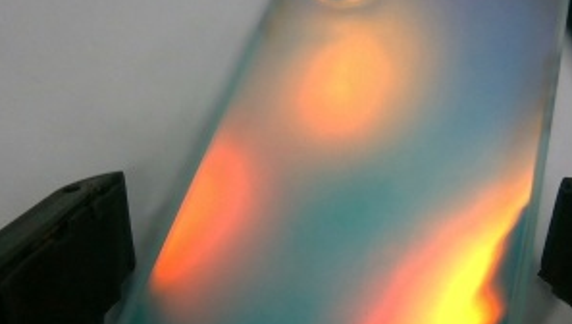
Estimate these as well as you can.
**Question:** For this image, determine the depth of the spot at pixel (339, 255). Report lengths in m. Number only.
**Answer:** 0.085

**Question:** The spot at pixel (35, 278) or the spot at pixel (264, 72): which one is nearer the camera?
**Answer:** spot at pixel (35, 278)

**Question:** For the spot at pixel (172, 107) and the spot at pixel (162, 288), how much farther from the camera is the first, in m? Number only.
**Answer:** 0.023

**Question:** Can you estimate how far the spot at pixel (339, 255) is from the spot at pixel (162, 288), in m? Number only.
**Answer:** 0.037

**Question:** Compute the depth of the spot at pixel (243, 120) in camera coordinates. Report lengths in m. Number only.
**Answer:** 0.107

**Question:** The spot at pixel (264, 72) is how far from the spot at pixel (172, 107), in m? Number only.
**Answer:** 0.026

